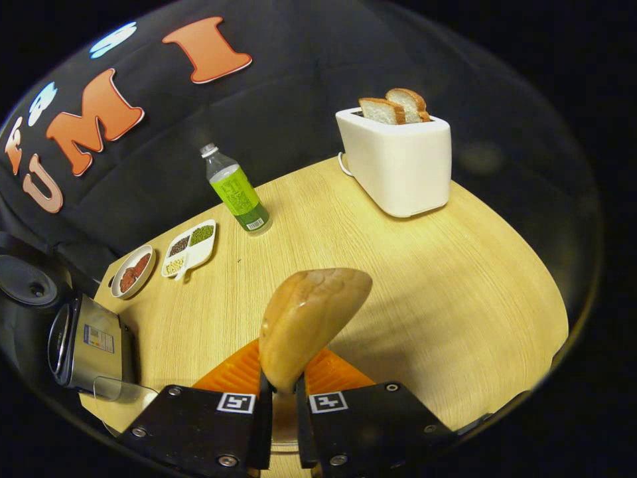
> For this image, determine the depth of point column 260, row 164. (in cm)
54.4 cm or so.
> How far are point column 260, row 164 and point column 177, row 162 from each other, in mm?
Roughly 238 mm.
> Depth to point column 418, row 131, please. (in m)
Point column 418, row 131 sits about 0.204 m away.
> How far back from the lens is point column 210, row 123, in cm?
It's roughly 41.0 cm from the lens.
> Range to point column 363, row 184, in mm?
It's roughly 372 mm from the lens.
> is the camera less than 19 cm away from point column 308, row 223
No
